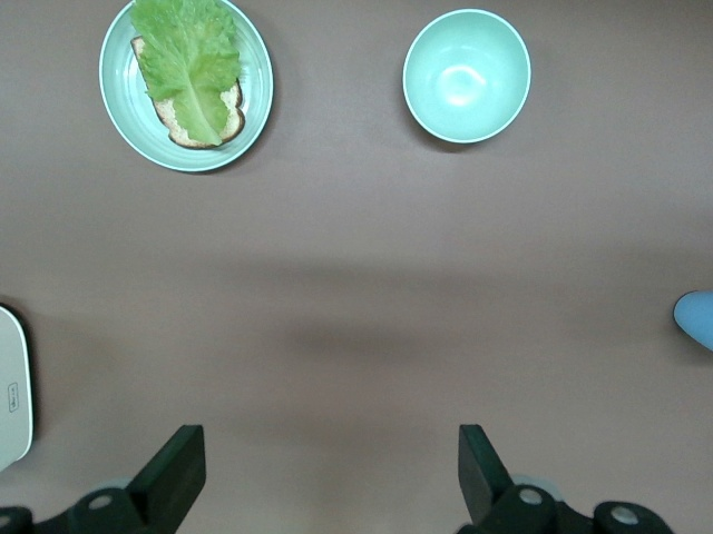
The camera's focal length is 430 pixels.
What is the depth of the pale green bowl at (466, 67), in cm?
45.7
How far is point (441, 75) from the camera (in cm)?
49.6
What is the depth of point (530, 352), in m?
0.574
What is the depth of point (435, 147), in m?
0.525
